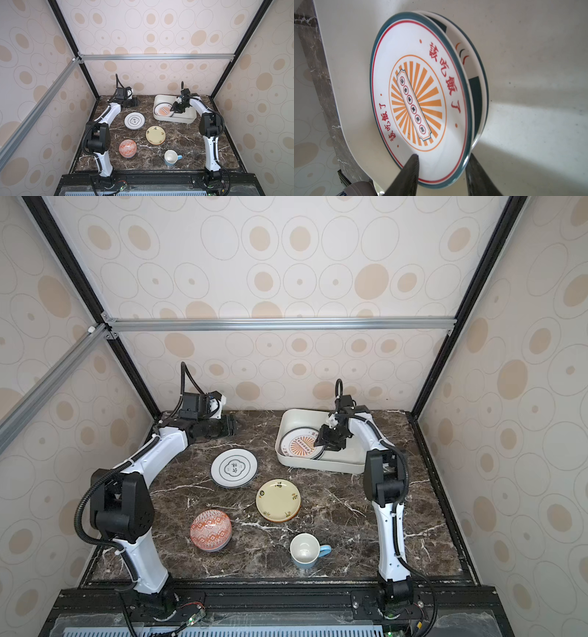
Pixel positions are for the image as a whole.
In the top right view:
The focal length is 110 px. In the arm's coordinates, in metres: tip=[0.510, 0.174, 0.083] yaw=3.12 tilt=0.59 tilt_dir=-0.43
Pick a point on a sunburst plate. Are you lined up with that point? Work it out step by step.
Sunburst plate: pixel (417, 101)
Spot straight below the gripper: (447, 152)
Error right in the image ≈ -0.051 m
Error up in the image ≈ 0.035 m
Image right, in the arm's axes = (cos(yaw), sin(yaw)) = (cos(3.12), sin(3.12)) = (-1.000, 0.022)
Image up, in the arm's axes = (-sin(yaw), cos(yaw)) = (-0.022, -1.000)
Move = error right × image right + error up × image up = -0.051 × (-1.000, 0.022) + 0.035 × (-0.022, -1.000) = (0.050, -0.036) m
Goal = tip + move = (0.510, 0.174) + (0.050, -0.036) = (0.560, 0.138) m
Distance to move = √(0.050² + (-0.036)²) = 0.062 m
Lined up (within 0.02 m)? 0.062 ≥ 0.02, so no
